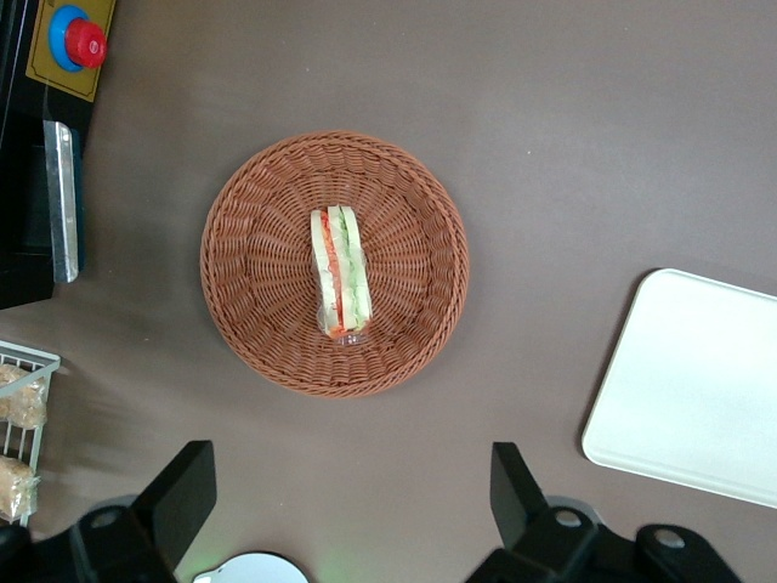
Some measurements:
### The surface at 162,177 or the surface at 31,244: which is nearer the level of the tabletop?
the surface at 162,177

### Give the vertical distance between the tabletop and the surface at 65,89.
around 6.9 cm

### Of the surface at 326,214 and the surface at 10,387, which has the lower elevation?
the surface at 326,214

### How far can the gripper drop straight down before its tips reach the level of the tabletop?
around 41.1 cm

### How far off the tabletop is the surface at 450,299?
around 5.0 cm

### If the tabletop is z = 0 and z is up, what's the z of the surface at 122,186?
around 0.0 cm

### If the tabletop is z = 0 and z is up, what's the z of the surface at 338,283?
around 7.3 cm

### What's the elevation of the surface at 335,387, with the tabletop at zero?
around 5.3 cm

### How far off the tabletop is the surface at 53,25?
around 9.1 cm

